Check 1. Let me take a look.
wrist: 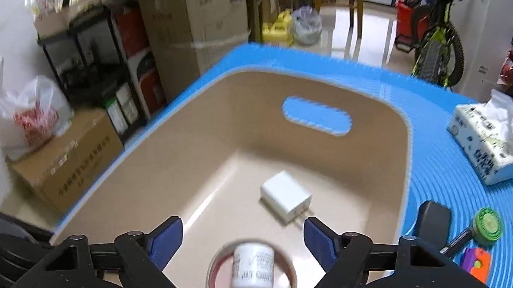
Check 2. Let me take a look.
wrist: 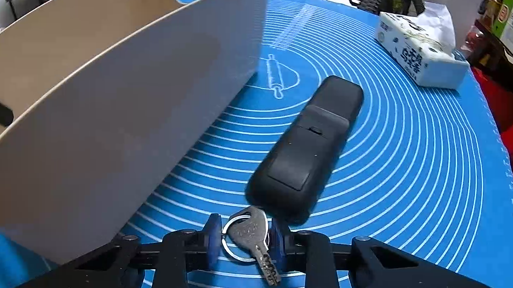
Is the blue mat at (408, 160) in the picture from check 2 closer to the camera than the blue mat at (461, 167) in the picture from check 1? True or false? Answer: True
